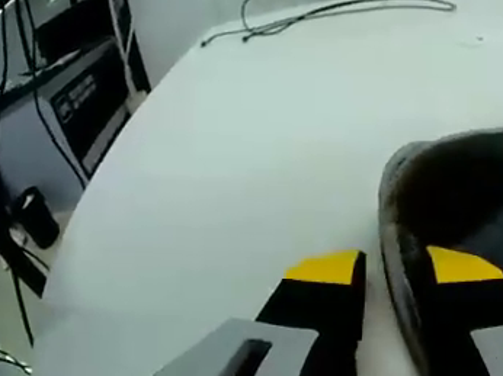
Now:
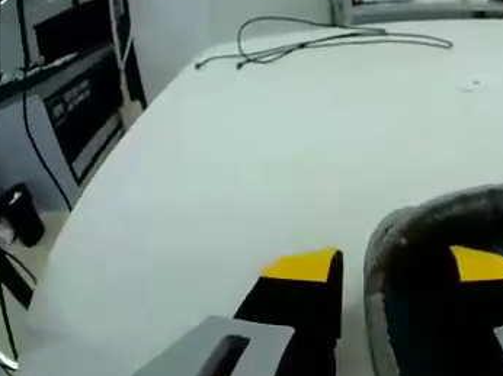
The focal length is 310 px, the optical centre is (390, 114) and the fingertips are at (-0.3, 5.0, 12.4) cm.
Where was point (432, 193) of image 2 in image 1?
[450, 132]
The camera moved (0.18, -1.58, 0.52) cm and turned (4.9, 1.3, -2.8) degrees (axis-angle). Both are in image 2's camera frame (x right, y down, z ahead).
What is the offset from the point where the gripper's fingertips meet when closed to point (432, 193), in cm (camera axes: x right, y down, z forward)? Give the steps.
Same point in image 1: (450, 132)
Lens distortion: too large to triangulate
Estimated depth: about 21.3 cm
Right of the camera: about 3.0 cm
Down from the camera: about 5.7 cm
From the fingertips = (right, down, depth) - fingertips = (3.0, 5.7, 21.3) - (-0.3, 5.0, 12.4) = (3.3, 0.7, 8.9) cm
Between the fingers? no
